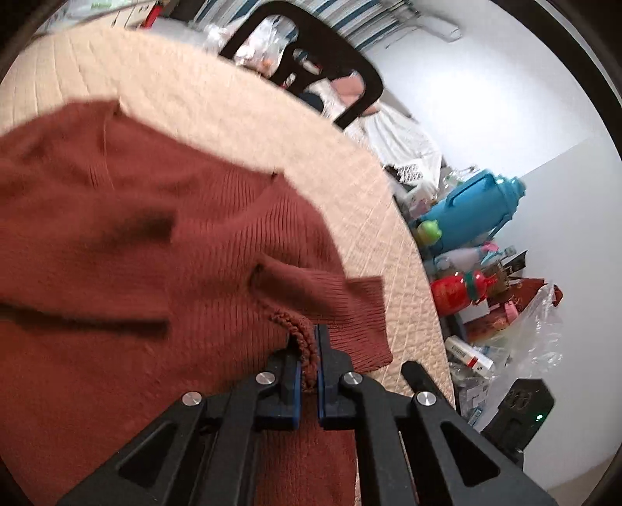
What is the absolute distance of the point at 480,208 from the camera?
0.518 m

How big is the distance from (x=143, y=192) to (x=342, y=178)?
305mm

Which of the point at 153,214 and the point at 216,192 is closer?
the point at 153,214

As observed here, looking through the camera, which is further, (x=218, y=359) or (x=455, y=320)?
(x=455, y=320)

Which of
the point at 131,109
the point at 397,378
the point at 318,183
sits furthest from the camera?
the point at 318,183

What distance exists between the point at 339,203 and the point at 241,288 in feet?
0.690

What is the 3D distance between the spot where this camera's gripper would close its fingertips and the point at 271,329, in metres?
0.036

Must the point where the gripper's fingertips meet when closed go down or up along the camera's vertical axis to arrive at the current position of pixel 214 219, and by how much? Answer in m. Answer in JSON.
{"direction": "up", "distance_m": 0.070}

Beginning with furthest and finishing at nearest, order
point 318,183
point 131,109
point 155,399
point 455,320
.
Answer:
point 455,320, point 318,183, point 131,109, point 155,399

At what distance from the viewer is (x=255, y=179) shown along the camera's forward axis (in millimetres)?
213

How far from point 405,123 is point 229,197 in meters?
2.428

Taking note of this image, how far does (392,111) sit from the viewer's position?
199.9cm

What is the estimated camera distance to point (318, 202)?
281mm

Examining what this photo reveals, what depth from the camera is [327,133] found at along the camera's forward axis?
1.347 ft

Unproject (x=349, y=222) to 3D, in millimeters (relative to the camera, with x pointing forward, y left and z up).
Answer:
(319, -58, 62)

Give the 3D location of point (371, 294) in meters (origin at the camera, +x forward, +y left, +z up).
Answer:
(0.214, -0.060, -0.025)

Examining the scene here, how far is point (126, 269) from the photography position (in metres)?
0.101

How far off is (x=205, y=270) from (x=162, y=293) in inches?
1.24

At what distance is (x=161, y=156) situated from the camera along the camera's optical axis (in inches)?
5.83

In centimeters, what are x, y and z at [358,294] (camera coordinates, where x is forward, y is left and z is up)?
(20.3, -4.5, -2.3)

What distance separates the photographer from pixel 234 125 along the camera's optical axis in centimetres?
23.3

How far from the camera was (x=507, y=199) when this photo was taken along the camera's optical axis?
46.4cm

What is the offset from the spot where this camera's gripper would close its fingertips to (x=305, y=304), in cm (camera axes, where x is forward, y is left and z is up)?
(3.8, 0.1, 0.9)

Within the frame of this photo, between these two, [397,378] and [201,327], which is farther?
[397,378]

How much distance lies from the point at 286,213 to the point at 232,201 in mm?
47

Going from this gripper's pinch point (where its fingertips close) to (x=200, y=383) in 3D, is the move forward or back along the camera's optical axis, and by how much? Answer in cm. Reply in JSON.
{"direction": "back", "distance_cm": 1.9}

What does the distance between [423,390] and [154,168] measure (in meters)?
0.267
